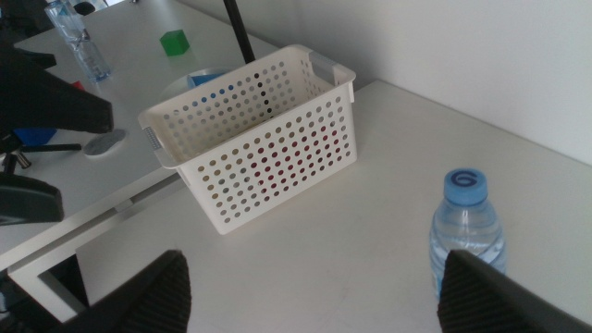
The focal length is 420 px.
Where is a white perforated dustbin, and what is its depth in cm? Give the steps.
Pixel: (260, 139)
Opposite edges: (180, 175), (354, 78)
Span in the image = √((354 - 180)² + (175 - 78)²) = 199 px
Actual span ≈ 25.1 cm
Distance from the camera = focal length · actual span / span in the image = 420 · 25.1 / 199 = 53.0 cm
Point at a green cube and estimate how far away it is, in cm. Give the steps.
Pixel: (173, 42)
Opposite edges: (169, 31), (180, 55)
Span in the image = √((180 - 169)² + (55 - 31)²) = 26 px
Actual span ≈ 7.2 cm
Distance from the camera = focal length · actual span / span in the image = 420 · 7.2 / 26 = 116.3 cm
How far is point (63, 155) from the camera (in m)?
0.819
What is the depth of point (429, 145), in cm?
64.4
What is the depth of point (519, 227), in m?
0.483
